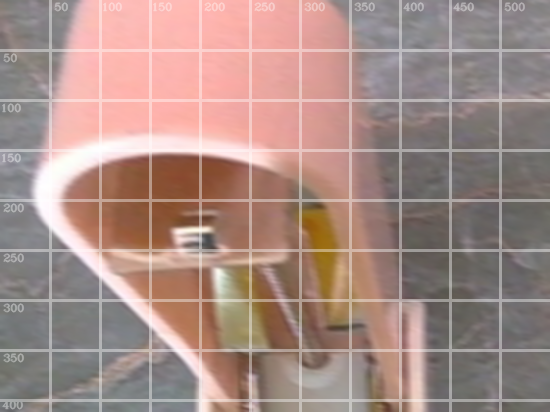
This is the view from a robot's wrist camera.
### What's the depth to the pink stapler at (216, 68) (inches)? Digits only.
2.2

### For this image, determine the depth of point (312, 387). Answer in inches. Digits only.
3.8

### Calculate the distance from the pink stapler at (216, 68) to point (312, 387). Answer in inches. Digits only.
2.1

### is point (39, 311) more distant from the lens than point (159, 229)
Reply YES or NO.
YES

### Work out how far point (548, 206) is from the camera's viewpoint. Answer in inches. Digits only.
4.5

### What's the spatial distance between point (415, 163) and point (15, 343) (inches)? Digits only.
2.6

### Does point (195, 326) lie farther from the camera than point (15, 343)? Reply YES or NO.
NO

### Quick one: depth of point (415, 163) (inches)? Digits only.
4.6

